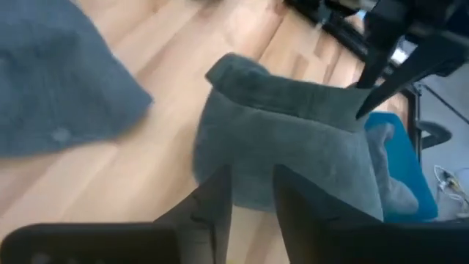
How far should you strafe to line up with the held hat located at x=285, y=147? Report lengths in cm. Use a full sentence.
Measured sideways from the fingers, the position of the held hat located at x=285, y=147 is 3 centimeters right.
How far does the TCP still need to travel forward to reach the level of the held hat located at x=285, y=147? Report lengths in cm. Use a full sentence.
Depth-wise, along the approach, the held hat located at x=285, y=147 lies in front of the fingers by 6 centimeters.
